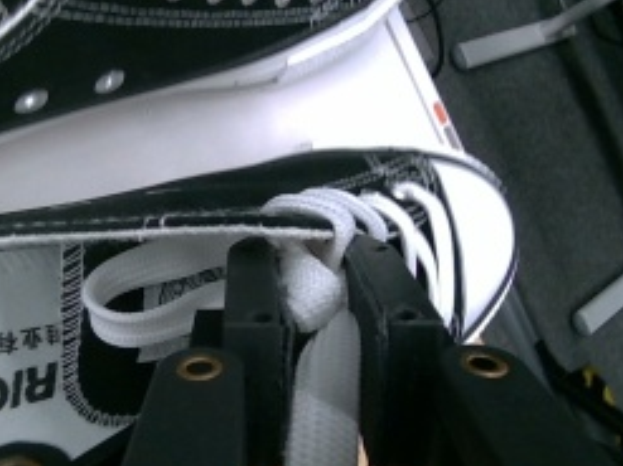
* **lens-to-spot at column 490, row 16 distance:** 161 centimeters
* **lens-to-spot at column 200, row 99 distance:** 20 centimeters
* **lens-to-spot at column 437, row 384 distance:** 7 centimeters
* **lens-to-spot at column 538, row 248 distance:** 152 centimeters
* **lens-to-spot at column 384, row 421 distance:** 8 centimeters
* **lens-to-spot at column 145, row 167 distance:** 19 centimeters
